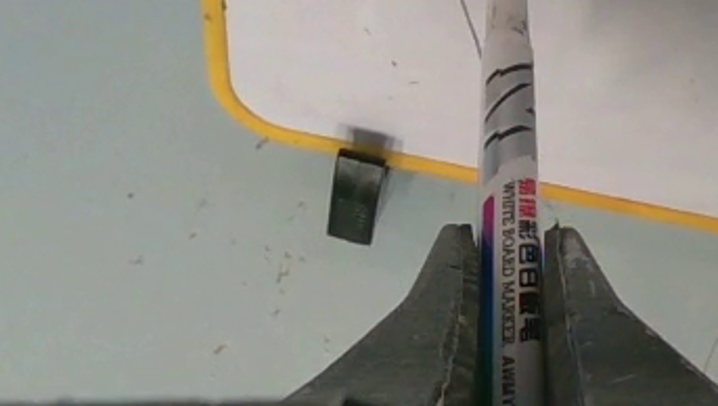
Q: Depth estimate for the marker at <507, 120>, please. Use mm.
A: about 127 mm
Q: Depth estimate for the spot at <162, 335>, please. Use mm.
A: about 283 mm
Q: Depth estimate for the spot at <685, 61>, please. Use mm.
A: about 199 mm
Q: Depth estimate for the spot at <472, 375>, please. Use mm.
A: about 86 mm
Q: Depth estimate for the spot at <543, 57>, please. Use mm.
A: about 210 mm
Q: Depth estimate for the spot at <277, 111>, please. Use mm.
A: about 246 mm
